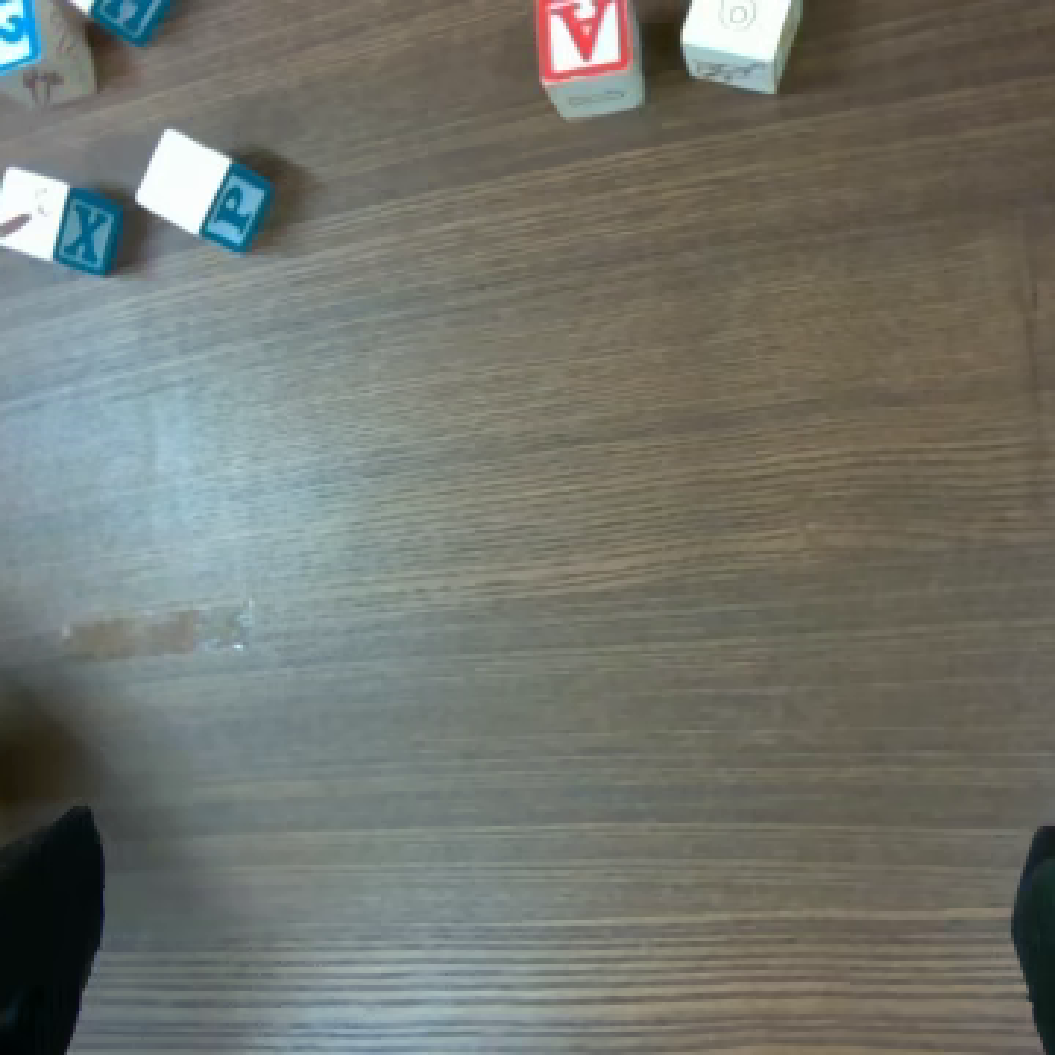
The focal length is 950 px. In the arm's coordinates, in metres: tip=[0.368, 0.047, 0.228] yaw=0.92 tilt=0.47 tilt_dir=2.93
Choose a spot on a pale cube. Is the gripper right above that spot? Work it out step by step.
Pale cube: pixel (754, 48)
Spot straight below the gripper: (709, 622)
Gap right in the image ≈ 0.015 m
Gap up in the image ≈ 0.183 m
Image right, in the arm's axes = (cos(yaw), sin(yaw)) = (cos(0.92), sin(0.92)) = (0.606, 0.796)
Image up, in the arm's axes = (-sin(yaw), cos(yaw)) = (-0.796, 0.606)
Move = gap right × image right + gap up × image up = 0.015 × (0.606, 0.796) + 0.183 × (-0.796, 0.606) = (-0.137, 0.123) m
New position = tip + move = (0.368, 0.047) + (-0.137, 0.123) = (0.231, 0.170) m
Length of the move = √((-0.137)² + 0.123²) = 0.184 m
Lined up (within 0.02 m)? 0.184 ≥ 0.02, so no
